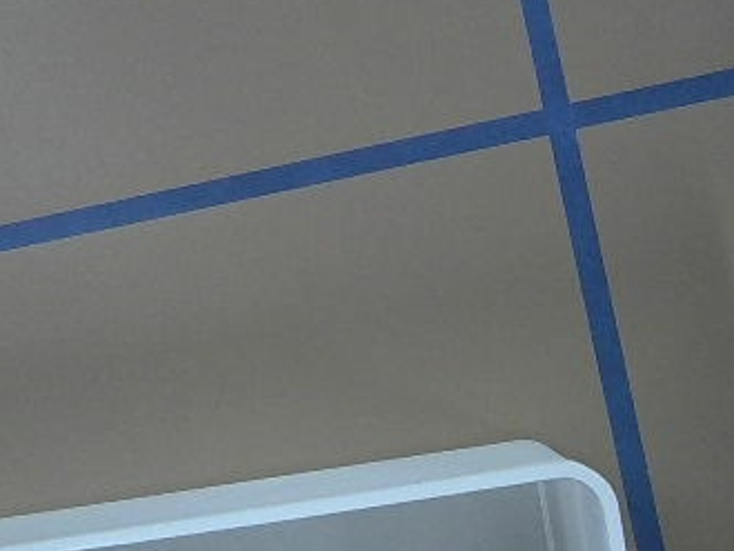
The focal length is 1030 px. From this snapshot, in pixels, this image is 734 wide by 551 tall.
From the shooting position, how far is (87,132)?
1.313 feet

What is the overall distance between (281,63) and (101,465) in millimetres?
169

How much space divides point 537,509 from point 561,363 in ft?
0.180

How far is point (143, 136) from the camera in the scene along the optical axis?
0.398 m

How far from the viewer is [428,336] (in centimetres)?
38.7

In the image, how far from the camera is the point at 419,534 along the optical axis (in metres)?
0.386

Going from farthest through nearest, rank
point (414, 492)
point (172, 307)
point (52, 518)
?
point (172, 307) → point (52, 518) → point (414, 492)

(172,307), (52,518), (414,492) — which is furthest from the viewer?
(172,307)

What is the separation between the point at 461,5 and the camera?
386 mm

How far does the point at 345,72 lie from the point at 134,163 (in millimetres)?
88

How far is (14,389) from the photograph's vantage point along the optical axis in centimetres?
40.4

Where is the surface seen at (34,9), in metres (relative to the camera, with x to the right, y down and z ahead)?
(-0.129, -0.103, 0.402)

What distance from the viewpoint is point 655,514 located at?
14.93 inches

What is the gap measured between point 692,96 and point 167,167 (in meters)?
0.198

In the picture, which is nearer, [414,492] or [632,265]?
[414,492]

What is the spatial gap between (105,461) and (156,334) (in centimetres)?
5.3

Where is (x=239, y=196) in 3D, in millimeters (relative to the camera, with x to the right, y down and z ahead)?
(-49, -30, 394)

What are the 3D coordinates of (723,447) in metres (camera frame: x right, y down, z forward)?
(0.130, 0.063, 0.376)

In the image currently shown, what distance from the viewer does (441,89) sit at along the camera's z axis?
387 mm

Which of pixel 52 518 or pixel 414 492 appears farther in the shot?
pixel 52 518

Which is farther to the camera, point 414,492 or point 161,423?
point 161,423

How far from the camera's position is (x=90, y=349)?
40.1 centimetres

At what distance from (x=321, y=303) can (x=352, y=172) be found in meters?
0.051
